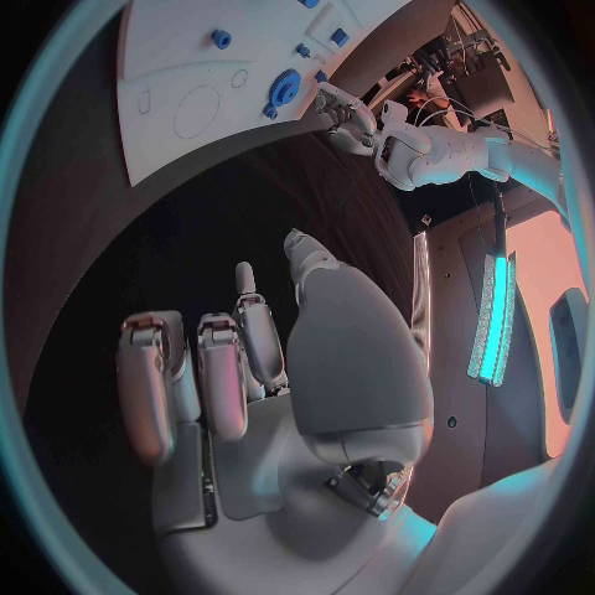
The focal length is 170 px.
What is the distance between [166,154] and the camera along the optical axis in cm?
14.6

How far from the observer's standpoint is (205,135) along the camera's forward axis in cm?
17.7

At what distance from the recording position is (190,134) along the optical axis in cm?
15.3
